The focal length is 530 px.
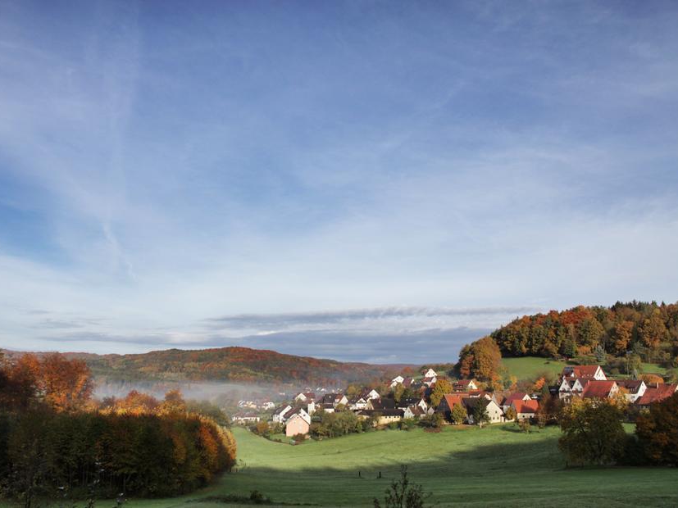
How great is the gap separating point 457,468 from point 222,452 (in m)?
23.3

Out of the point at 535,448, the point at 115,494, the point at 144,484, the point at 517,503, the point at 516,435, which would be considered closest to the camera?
the point at 517,503

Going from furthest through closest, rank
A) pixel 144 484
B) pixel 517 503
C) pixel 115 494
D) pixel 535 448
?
pixel 535 448, pixel 144 484, pixel 115 494, pixel 517 503

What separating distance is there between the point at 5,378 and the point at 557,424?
71792 millimetres

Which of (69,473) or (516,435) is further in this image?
(516,435)

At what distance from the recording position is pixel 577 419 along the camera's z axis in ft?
150

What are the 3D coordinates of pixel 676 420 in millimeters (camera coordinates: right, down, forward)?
(27121, 13402, 42479)

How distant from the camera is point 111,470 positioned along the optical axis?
37.5 meters

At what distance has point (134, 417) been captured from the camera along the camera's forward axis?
41758 millimetres

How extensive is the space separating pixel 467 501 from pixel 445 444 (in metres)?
44.3

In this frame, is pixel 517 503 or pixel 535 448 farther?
pixel 535 448

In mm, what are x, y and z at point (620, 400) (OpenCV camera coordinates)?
(38780, 20192, 72908)

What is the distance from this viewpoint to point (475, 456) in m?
61.5

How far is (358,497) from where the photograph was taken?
33416 millimetres

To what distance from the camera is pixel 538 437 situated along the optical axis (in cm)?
6656

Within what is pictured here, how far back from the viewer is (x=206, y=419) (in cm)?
5331

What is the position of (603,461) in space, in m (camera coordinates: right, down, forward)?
(23.22, 18.24, 46.36)

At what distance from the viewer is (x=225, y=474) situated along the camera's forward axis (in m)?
52.7

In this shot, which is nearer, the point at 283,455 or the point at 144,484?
the point at 144,484

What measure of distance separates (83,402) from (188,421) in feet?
109

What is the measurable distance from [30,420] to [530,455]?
154 ft

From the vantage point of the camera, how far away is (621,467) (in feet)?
144

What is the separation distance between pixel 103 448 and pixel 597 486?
107ft
